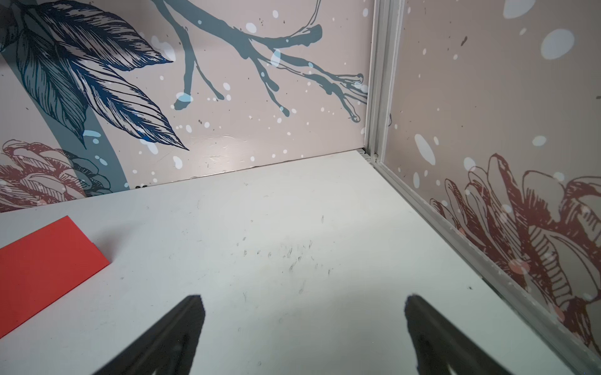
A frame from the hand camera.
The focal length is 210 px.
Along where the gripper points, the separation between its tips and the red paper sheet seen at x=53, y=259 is 0.121 meters.
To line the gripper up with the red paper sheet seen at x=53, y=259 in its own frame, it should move 0.295 meters left and 0.097 meters down.
